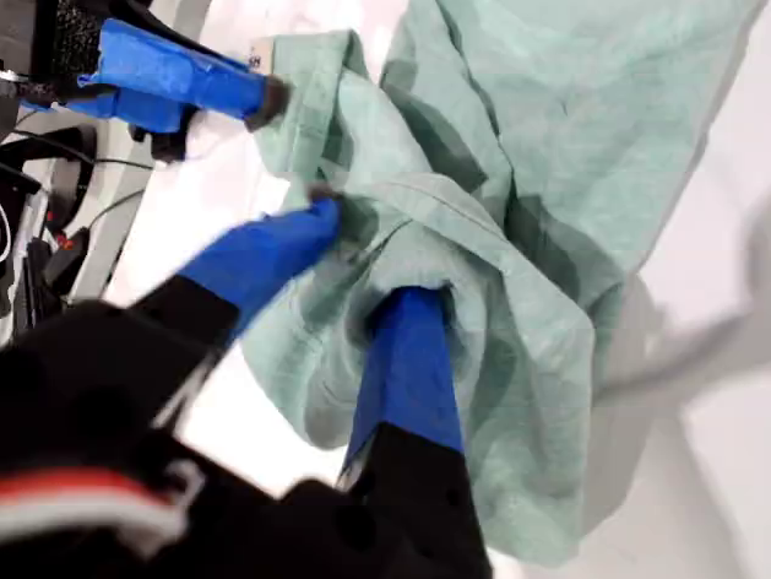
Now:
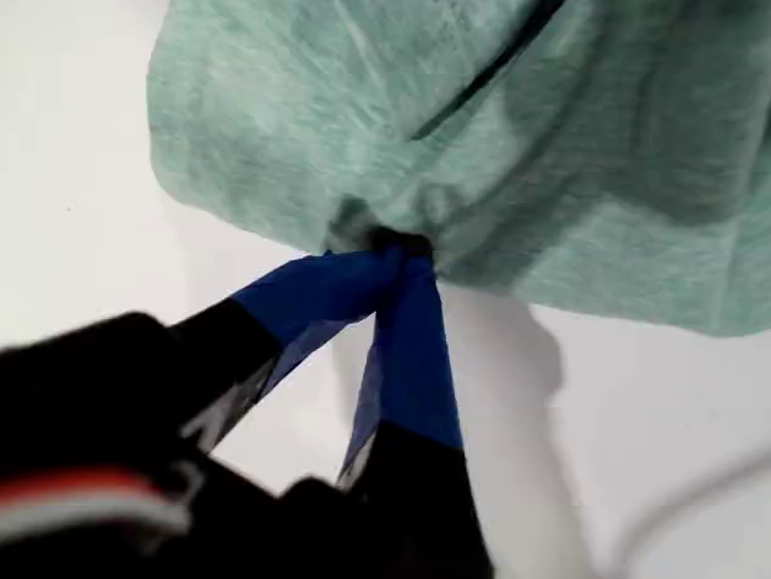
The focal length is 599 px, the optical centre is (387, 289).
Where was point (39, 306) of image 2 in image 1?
[253, 406]
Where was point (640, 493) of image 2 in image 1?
out of view
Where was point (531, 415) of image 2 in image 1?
[723, 549]
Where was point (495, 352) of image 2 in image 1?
[684, 477]
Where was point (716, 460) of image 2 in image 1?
out of view
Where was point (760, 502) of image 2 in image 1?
out of view
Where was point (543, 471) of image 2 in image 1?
out of view
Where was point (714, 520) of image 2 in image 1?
out of view
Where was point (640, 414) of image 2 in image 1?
out of view
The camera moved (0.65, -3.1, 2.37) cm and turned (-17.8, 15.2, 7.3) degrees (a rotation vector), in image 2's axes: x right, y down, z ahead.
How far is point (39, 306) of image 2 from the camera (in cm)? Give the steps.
In image 1: (253, 406)
Lens distortion: small
With the camera's turn undone = (253, 406) rotated by (17.8, -15.2, -7.3) degrees = (80, 248)
Shift in y = 248 - 306 = -58 px
Pixels from centre = 248 - 289 = -41 px
Depth = (focal length * move down - pixels from centre * move ahead) / shift = (599 * (-3.1) - (-41) * 2.37) / (-58) = (-1856.9 - (-97.17)) / (-58) = -1759.73 / (-58) = 30.3 cm
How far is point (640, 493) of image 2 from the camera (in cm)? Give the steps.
In image 1: out of view, so can't triangulate
Depth by eye ~ 15.9 cm
